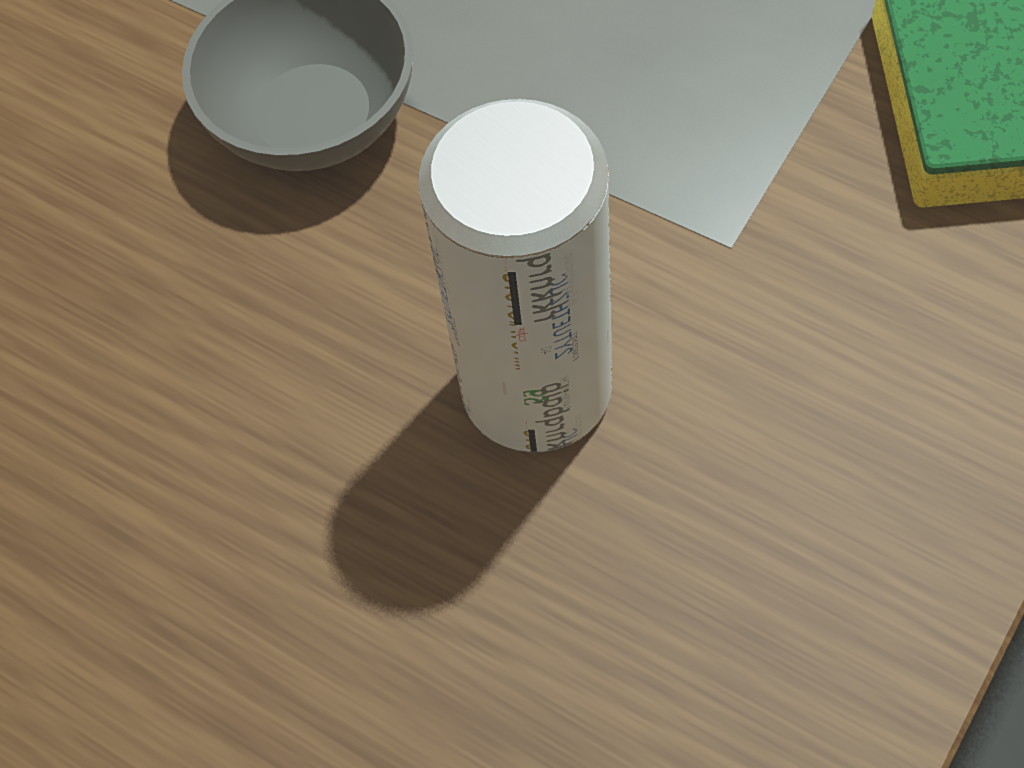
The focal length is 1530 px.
### Say how far the can at (x=523, y=269) is from the bowl at (x=298, y=78).
22.5 cm

### Say how far the point at (x=684, y=250) is from the point at (x=932, y=229).
9.1 cm

### Say how far the point at (x=572, y=375) is from the point at (x=599, y=372).
1.8 cm

### Say how far the point at (x=597, y=323) is from the point at (x=966, y=493).
14.4 cm

